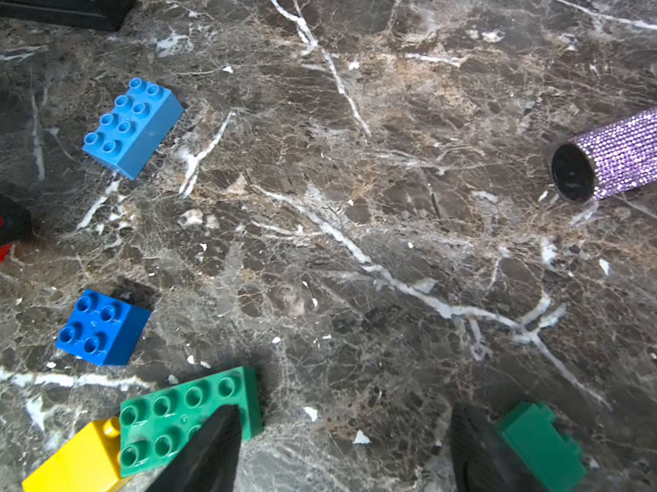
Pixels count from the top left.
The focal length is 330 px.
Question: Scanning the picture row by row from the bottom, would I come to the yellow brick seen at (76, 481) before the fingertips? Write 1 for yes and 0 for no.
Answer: 1

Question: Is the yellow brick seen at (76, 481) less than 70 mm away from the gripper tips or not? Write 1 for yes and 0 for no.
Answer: 0

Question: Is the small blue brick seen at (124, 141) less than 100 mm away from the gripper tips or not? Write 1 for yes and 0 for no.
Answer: 0

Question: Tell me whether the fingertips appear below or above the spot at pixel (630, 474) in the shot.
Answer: above

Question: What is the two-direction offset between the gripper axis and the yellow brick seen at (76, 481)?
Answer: left 129 mm; down 85 mm

